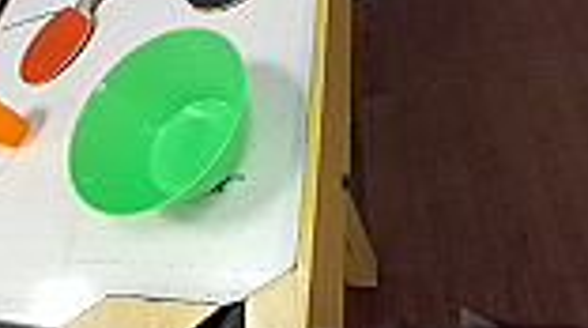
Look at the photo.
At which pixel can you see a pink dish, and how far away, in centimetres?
I'd need a view that shows the pink dish, and this one doesn't.

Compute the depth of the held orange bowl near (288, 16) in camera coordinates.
This photo doesn't show any held orange bowl.

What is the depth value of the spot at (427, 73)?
Looks like 119.3 cm.

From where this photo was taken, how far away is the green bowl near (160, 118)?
Depth: 42.1 cm.

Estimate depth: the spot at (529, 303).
81.4 cm, roughly.

